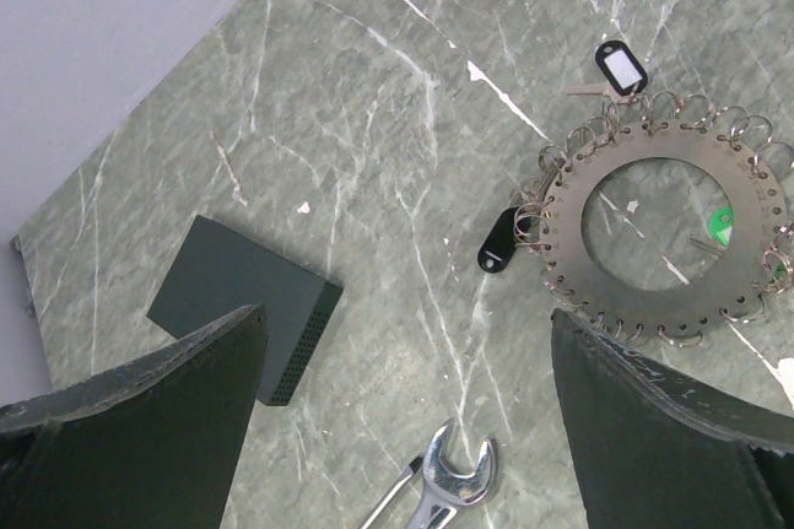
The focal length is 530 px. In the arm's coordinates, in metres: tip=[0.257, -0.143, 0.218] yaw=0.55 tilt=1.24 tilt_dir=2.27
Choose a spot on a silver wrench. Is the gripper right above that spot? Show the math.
Silver wrench: at (453, 491)
Spot straight below the gripper: (547, 384)
Gap right in the picture ≈ -0.060 m
Gap up in the picture ≈ -0.064 m
Picture right, in the arm's axes = (cos(yaw), sin(yaw)) = (cos(0.55), sin(0.55)) = (0.853, 0.523)
Picture up, in the arm's axes = (-sin(yaw), cos(yaw)) = (-0.523, 0.853)
Move = gap right * picture right + gap up * picture up = -0.060 * (0.853, 0.523) + (-0.064) * (-0.523, 0.853) = (-0.018, -0.086) m
New position = tip + move = (0.257, -0.143) + (-0.018, -0.086) = (0.239, -0.229) m
Distance to move = sqrt((-0.018)^2 + (-0.086)^2) = 0.088 m
Lined up (within 0.02 m)? 0.088 >= 0.02, so no
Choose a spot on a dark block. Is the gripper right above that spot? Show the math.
Dark block: at (228, 274)
Spot straight below the gripper: (547, 384)
Gap right in the picture ≈ -0.248 m
Gap up in the picture ≈ 0.091 m
Picture right, in the arm's axes = (cos(yaw), sin(yaw)) = (cos(0.55), sin(0.55)) = (0.853, 0.523)
Picture up, in the arm's axes = (-sin(yaw), cos(yaw)) = (-0.523, 0.853)
Move = gap right * picture right + gap up * picture up = -0.248 * (0.853, 0.523) + 0.091 * (-0.523, 0.853) = (-0.259, -0.052) m
New position = tip + move = (0.257, -0.143) + (-0.259, -0.052) = (-0.002, -0.195) m
Distance to move = sqrt((-0.259)^2 + (-0.052)^2) = 0.264 m
Lined up (within 0.02 m)? 0.264 >= 0.02, so no
